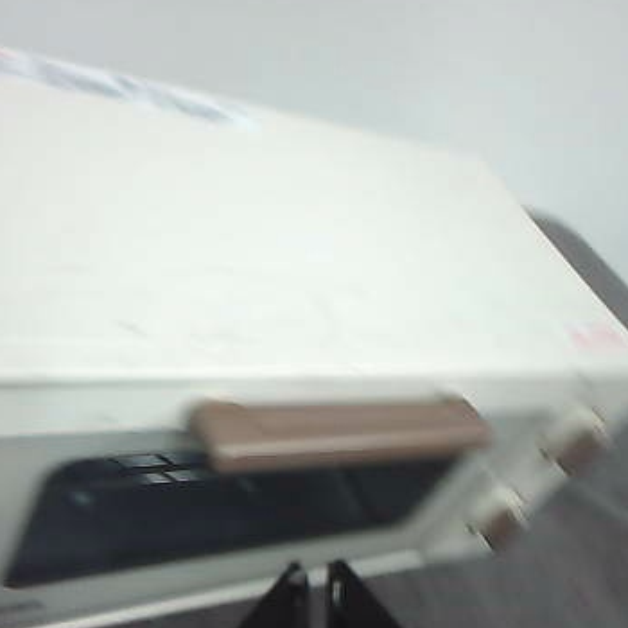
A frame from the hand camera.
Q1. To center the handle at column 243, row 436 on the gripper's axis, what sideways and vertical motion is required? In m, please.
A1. It's 0.027 m to the left and 0.040 m down in the gripper's frame.

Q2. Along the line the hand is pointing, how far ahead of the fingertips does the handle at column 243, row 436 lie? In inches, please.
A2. 5.9 in ahead.

